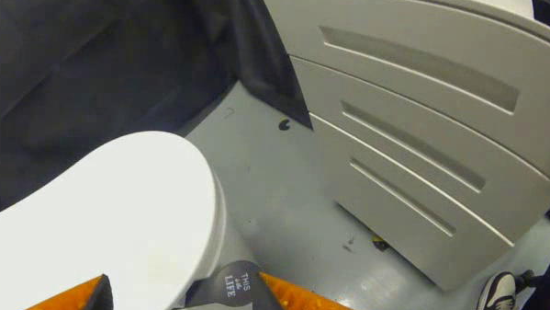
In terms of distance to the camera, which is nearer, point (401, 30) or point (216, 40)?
point (401, 30)

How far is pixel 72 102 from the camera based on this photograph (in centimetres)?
87.1

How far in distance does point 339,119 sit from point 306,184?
0.407m

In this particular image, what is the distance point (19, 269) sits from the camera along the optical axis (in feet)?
0.823

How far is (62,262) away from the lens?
25.3 cm

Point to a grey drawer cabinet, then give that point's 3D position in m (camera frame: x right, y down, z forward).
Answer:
(415, 116), at (0.143, -0.042, 0.276)

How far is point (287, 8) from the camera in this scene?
29.2 cm

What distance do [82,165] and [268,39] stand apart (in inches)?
30.85

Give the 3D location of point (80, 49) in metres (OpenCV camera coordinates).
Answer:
(-0.647, -0.437, 0.826)

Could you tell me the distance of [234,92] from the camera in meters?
1.172

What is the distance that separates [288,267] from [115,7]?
1097mm

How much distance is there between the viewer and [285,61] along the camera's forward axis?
38.30 inches

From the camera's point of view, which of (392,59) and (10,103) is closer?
(392,59)

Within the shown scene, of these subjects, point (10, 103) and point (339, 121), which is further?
point (10, 103)

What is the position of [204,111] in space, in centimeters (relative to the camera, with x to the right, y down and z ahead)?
(-27.2, -19.5, 114.4)

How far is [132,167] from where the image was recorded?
329 mm

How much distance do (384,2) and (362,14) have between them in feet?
0.105

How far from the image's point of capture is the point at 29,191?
2.781ft
